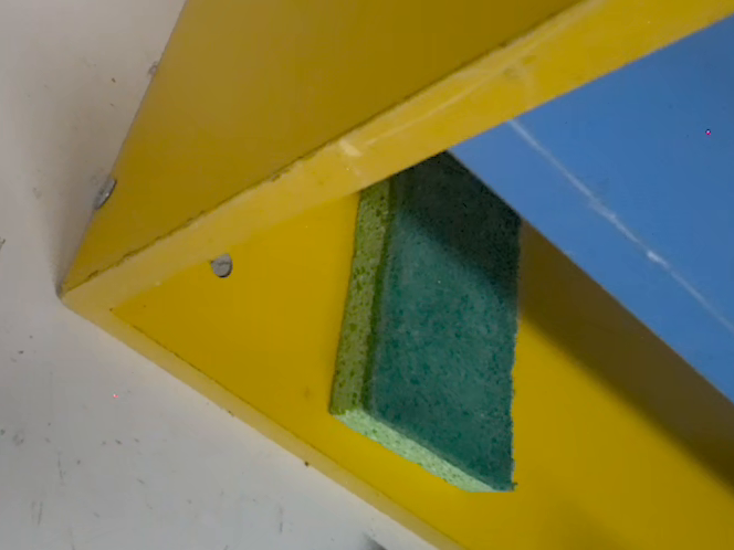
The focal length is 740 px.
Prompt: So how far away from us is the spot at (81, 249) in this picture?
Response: 21.7 cm

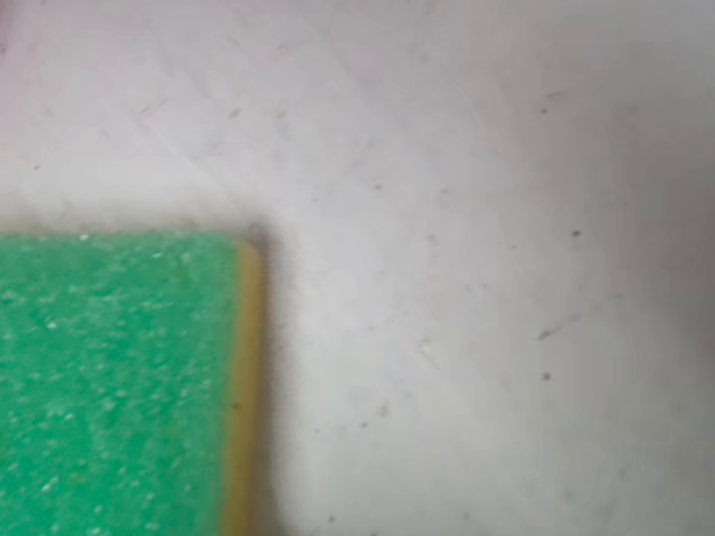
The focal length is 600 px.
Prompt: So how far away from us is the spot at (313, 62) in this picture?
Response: 13.6 cm

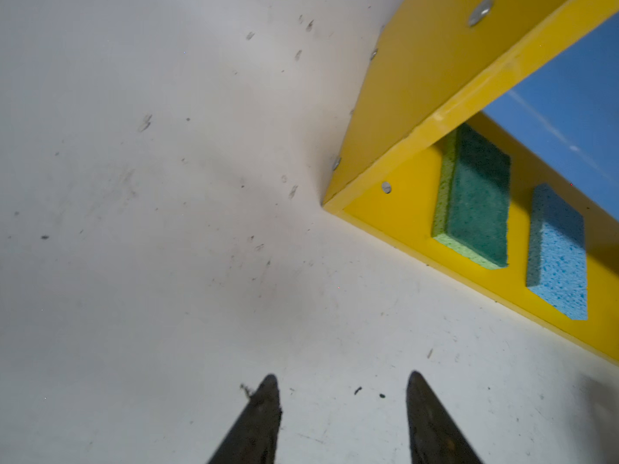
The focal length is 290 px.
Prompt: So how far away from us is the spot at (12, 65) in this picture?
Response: 17.4 cm

